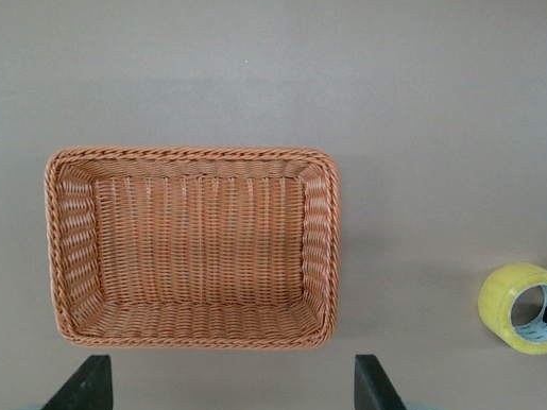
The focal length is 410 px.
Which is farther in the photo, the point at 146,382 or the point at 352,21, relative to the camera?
the point at 146,382

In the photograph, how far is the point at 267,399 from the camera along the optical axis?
1.857 ft

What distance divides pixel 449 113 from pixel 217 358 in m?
0.446

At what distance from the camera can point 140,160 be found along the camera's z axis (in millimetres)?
472

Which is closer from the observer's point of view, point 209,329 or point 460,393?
point 209,329

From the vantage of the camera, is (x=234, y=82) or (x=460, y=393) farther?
(x=460, y=393)

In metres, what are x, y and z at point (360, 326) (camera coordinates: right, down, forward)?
(0.118, 0.165, 0.559)

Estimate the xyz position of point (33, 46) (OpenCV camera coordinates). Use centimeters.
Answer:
(-30.1, -19.9, 50.4)

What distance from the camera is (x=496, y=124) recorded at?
536mm

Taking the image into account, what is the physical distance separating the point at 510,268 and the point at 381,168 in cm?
21.9

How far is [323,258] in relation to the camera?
496 millimetres

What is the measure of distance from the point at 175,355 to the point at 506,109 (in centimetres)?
54.2

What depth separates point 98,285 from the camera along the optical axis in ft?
1.759

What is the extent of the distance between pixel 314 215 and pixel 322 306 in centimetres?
11.2

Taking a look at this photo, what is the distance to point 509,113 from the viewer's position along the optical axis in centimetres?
53.5

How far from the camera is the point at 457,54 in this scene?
0.525 metres

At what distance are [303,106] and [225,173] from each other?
0.427ft

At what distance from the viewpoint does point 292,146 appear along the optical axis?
530 millimetres

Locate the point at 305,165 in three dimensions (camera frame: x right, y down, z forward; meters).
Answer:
(0.037, -0.046, 0.479)

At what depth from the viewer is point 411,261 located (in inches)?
21.76
